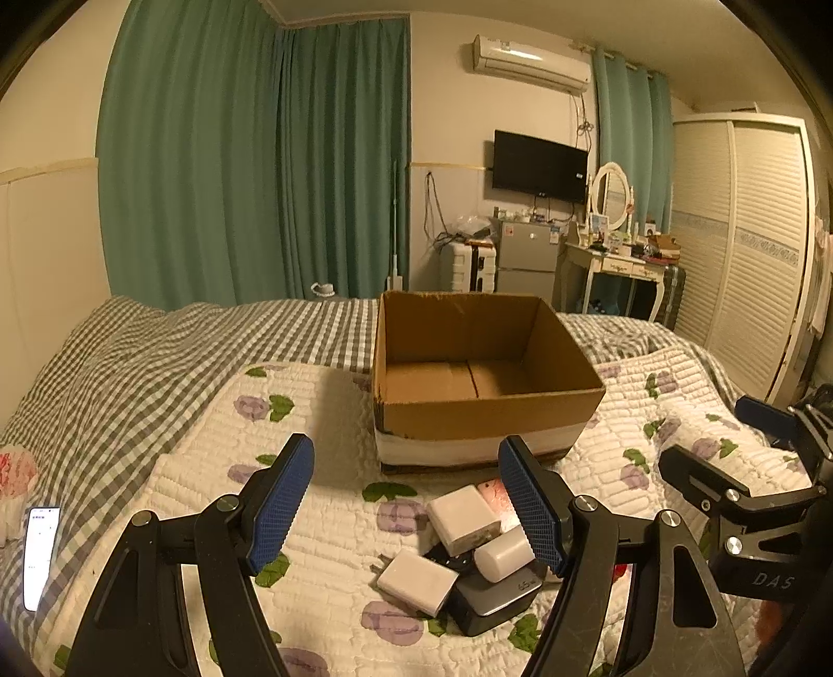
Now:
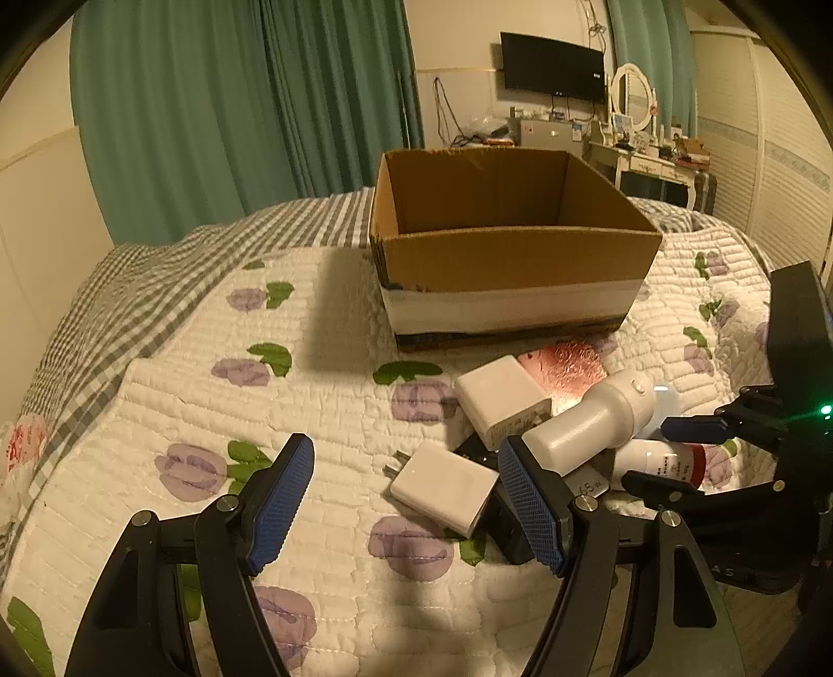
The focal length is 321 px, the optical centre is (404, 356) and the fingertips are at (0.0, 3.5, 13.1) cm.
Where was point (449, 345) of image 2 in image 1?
[423, 471]
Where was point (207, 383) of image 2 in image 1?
[228, 487]
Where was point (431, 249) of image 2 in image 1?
[418, 411]
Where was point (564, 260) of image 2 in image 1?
[520, 419]
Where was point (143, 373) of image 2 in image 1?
[173, 471]
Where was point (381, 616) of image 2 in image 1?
[373, 669]
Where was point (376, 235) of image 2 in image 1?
[378, 396]
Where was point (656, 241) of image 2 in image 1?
[599, 397]
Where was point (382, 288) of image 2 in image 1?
[375, 427]
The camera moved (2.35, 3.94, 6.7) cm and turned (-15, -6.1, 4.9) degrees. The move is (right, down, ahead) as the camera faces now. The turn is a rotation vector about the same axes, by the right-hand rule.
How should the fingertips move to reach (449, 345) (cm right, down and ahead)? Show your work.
Match in image 1: (423, 471)
Lens distortion: too large to triangulate
Depth by eye ≈ 25.6 cm
Right of the camera = (x - centre x) × depth / focal length = (449 - 404) × 25.6 / 321 = 3.6 cm
Down from the camera = (y - centre y) × depth / focal length = (345 - 356) × 25.6 / 321 = -0.9 cm
From the fingertips = (right, down, depth) - fingertips = (3.6, -0.9, 25.6) - (0.0, 3.5, 13.1) = (3.6, -4.4, 12.5) cm
Between the fingers? no
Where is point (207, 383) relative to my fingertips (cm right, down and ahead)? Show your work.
Match in image 1: (228, 487)
Lens distortion: significant, but it mostly cancels in the depth
With the camera's turn undone = (228, 487) rotated by (15, 6.1, -4.9) degrees = (287, 404)
Parallax in x = 287 - 207 = 80 px
Pixels from centre = 287 - 404 = -117 px
Depth = (focal length × move right - pixels from centre × move ahead) / parallax = (321 × 2.35 - (-117) × 6.7) / 80 = (754.35 - (-783.9)) / 80 = 1538.25 / 80 = 19.2 cm
Right of the camera ≈ -13.6 cm
Down from the camera ≈ 1.9 cm
From the fingertips = (right, down, depth) - fingertips = (-13.6, 1.9, 19.2) - (0.0, 3.5, 13.1) = (-13.6, -1.6, 6.1) cm
Between the fingers? no
